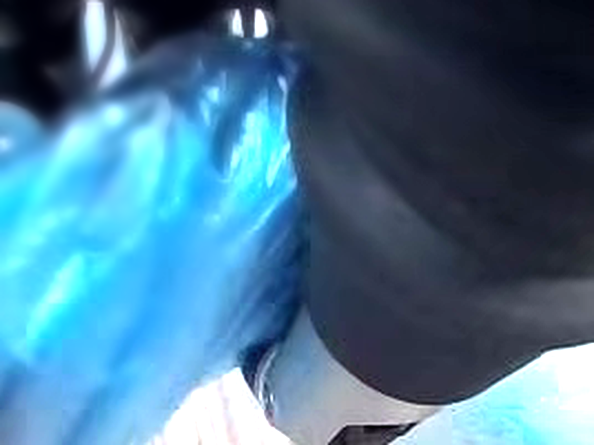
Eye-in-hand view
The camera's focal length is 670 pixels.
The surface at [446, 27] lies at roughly 5.7 cm from the camera.
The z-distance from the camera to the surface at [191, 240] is 10.7 cm.
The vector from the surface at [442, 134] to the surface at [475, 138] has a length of 0.3 cm.
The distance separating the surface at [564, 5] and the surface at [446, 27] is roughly 0.9 cm.
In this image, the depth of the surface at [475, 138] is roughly 6.1 cm.
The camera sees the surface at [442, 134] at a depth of 6.3 cm.
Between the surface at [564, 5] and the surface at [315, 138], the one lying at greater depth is the surface at [315, 138].
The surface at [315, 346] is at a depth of 10.0 cm.
